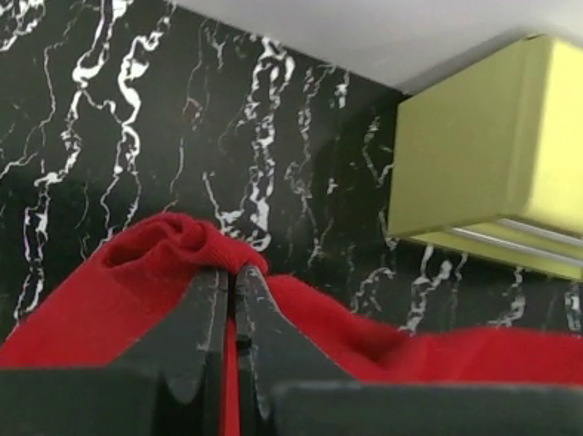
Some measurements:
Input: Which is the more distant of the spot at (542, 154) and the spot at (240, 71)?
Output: the spot at (240, 71)
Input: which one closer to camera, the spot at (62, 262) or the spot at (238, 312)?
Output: the spot at (238, 312)
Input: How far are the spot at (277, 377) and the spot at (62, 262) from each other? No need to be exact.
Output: 17 inches
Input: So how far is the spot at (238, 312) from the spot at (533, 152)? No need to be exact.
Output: 16 inches
